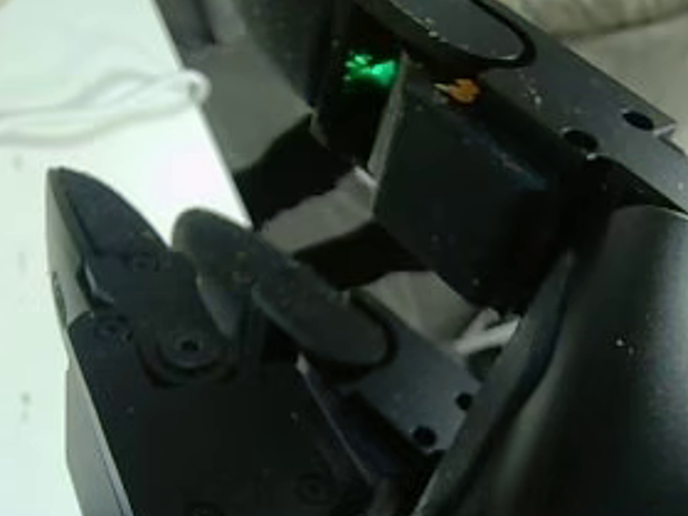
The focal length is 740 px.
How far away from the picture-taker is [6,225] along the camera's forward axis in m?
0.35

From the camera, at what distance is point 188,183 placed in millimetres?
499

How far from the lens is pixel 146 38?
1.738 feet

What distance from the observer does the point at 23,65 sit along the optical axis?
1.353ft

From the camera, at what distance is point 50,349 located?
0.34 m
